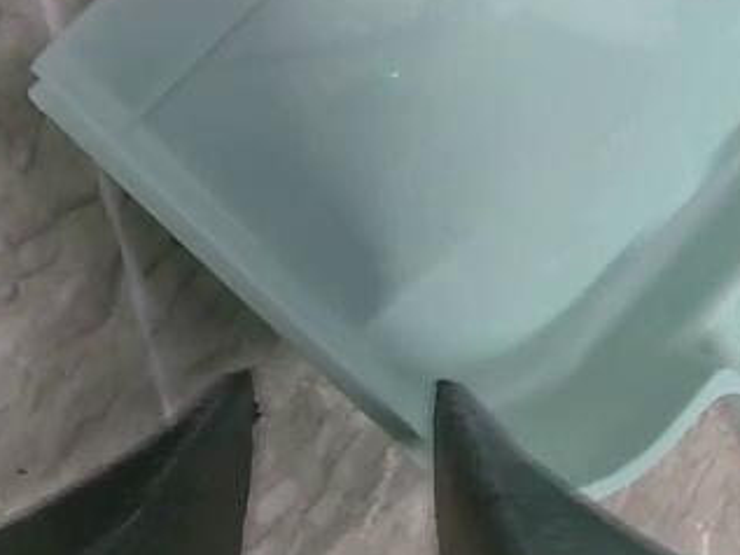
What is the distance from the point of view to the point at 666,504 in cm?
24.3

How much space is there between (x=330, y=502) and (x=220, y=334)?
47 mm

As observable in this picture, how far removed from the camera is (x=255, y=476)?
17.2 centimetres

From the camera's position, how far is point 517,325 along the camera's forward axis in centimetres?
19.3

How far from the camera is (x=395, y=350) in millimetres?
179

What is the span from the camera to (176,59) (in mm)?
139

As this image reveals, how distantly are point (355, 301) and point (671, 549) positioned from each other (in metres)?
0.14

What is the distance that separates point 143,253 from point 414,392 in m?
0.06

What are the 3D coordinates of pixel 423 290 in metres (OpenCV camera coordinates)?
(0.010, 0.003, 0.178)

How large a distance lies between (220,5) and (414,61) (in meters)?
0.04

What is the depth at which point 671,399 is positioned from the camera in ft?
0.59

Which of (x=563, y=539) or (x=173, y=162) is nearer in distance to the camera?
(x=563, y=539)

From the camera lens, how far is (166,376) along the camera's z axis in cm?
15.6

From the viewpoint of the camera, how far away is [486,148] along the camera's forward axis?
174 mm

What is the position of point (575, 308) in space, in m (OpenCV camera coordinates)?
(0.045, 0.007, 0.200)

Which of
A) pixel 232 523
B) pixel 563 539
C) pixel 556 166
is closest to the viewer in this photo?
pixel 563 539

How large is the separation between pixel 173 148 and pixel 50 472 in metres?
0.06

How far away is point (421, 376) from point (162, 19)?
8.6 centimetres

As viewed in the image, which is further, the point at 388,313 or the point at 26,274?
the point at 388,313

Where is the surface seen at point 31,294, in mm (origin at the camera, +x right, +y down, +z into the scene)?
(-52, 3, 140)

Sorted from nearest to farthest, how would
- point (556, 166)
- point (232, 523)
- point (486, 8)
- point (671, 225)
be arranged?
point (232, 523) → point (486, 8) → point (556, 166) → point (671, 225)

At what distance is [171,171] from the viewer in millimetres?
145

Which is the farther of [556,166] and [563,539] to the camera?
[556,166]
